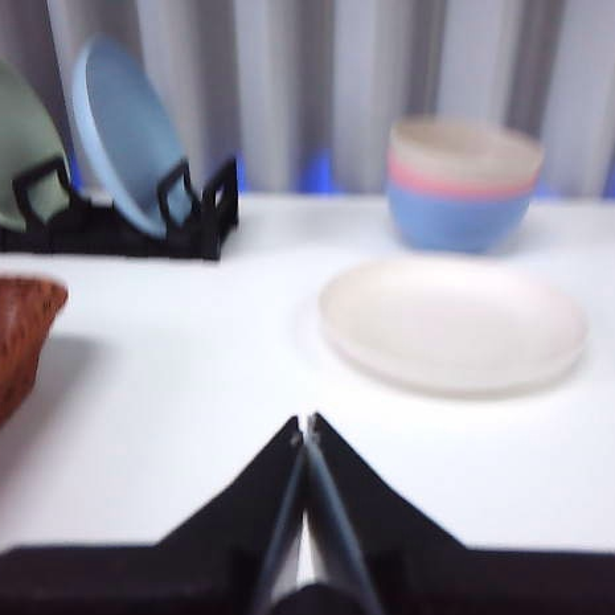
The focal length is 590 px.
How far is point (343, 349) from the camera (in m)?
0.451
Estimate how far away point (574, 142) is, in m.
0.739
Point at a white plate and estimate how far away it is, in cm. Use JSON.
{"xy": [435, 324], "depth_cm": 47.8}
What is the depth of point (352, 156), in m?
0.780
